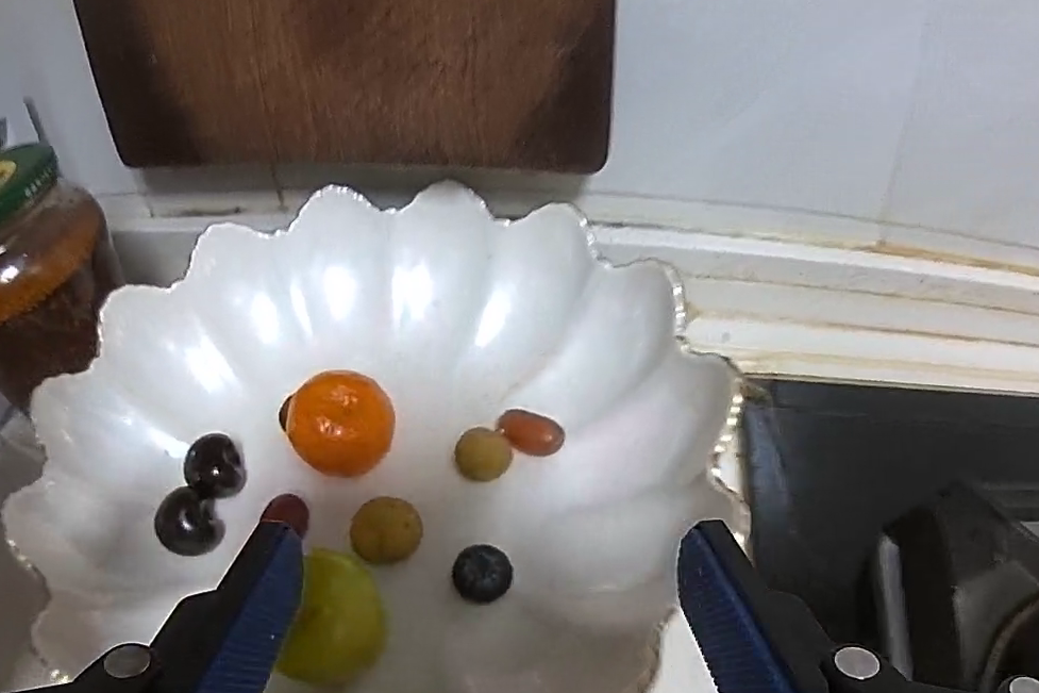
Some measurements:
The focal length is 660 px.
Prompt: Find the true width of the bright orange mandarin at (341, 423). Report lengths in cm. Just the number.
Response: 5

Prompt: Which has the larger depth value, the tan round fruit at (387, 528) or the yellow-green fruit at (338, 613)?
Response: tan round fruit

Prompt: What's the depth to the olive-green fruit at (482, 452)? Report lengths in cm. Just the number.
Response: 26

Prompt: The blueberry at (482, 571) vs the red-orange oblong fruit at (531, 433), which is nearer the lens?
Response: blueberry

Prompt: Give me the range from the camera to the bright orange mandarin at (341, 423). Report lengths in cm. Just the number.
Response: 26

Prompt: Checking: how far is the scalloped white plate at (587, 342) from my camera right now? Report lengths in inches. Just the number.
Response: 12

